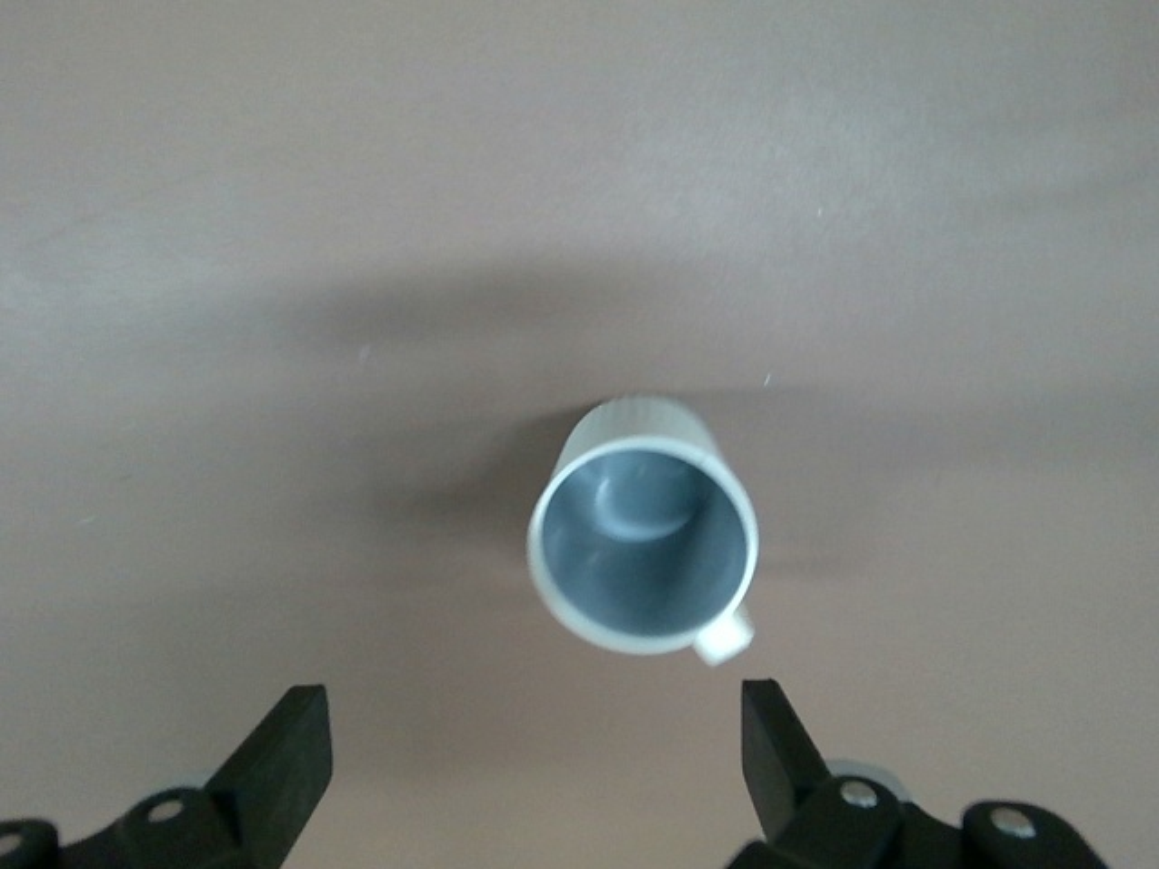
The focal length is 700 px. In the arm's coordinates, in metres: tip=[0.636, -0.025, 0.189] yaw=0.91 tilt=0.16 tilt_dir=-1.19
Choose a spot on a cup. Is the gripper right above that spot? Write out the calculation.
Cup: pixel (641, 534)
Where the gripper would land: (588, 465)
Offset right in the image ≈ 0.026 m
Offset up in the image ≈ -0.035 m
Image right, in the arm's axes = (cos(yaw), sin(yaw)) = (cos(0.91), sin(0.91)) = (0.614, 0.790)
Image up, in the arm's axes = (-sin(yaw), cos(yaw)) = (-0.790, 0.614)
Move = offset right × image right + offset up × image up = 0.026 × (0.614, 0.790) + (-0.035) × (-0.790, 0.614) = (0.044, -0.001) m
New position = tip + move = (0.636, -0.025) + (0.044, -0.001) = (0.680, -0.026) m
Length of the move = √(0.044² + (-0.001)²) = 0.044 m
Lined up (within 0.02 m)? 0.044 ≥ 0.02, so no
